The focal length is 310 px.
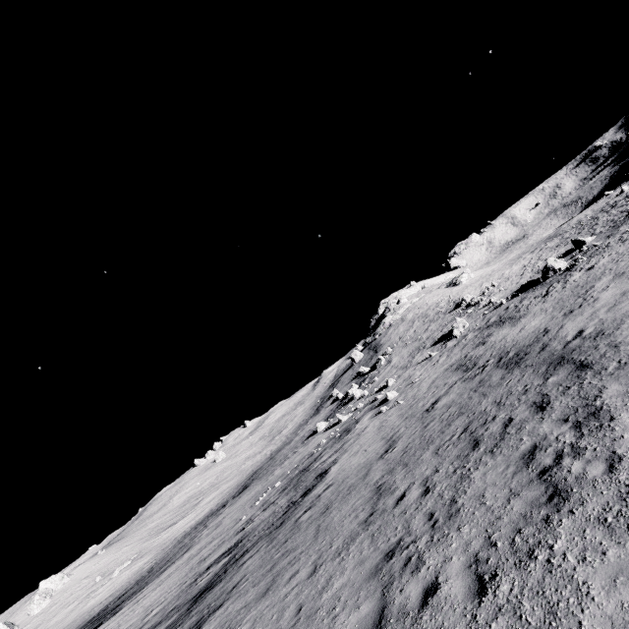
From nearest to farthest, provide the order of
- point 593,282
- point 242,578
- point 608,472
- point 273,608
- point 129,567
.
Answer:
point 608,472 → point 273,608 → point 242,578 → point 593,282 → point 129,567

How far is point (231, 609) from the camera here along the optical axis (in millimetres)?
10570

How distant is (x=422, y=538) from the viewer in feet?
24.3

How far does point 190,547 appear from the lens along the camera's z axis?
2894 cm

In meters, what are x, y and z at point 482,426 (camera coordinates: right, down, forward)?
(5.74, 3.82, 10.77)

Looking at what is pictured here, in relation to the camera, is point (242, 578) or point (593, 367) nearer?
point (593, 367)

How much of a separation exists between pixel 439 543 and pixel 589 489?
123 inches

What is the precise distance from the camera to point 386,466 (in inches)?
524

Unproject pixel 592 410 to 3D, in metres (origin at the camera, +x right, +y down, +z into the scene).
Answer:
(6.68, 2.31, 7.57)

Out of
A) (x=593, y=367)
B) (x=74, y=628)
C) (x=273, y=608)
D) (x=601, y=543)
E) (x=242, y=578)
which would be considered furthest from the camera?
(x=74, y=628)

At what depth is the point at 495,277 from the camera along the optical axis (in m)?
52.2

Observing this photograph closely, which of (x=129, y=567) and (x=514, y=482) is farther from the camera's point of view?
(x=129, y=567)

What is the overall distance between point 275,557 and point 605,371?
12.9 metres

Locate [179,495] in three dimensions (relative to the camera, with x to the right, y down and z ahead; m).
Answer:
(-32.23, 43.24, 75.00)

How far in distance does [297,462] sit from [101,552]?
49983 millimetres

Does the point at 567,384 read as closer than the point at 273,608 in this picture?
No

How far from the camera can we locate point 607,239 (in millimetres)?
26422

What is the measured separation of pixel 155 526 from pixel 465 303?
67.4 m

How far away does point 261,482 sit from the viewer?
116ft

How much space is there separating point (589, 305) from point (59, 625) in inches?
2391

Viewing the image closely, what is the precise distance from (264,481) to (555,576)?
34388 mm

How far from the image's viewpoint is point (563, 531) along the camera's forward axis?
515 centimetres

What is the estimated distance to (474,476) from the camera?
8.33m
